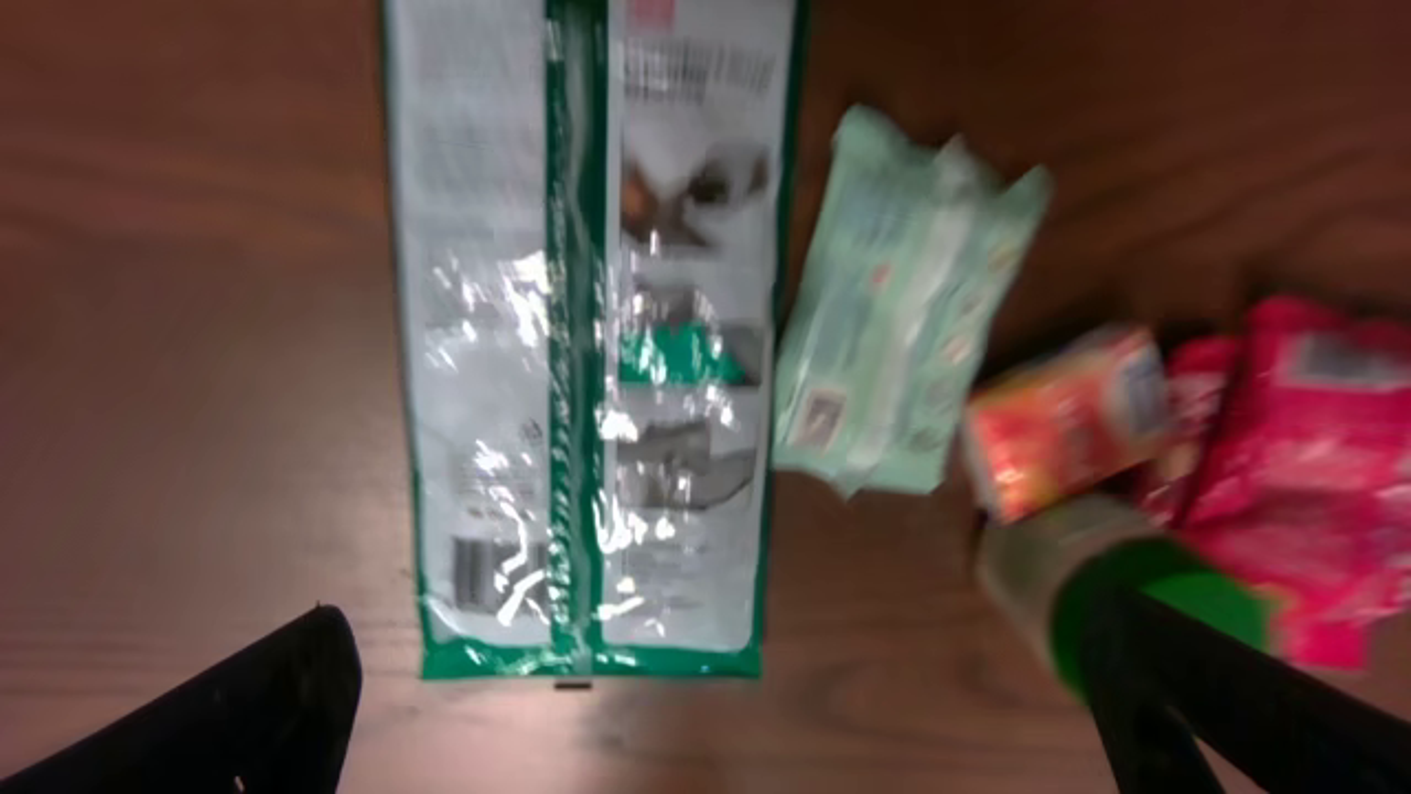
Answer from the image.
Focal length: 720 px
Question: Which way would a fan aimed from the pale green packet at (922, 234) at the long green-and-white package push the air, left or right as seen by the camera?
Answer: left

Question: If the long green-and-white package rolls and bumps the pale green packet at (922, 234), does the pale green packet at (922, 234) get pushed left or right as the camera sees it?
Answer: right

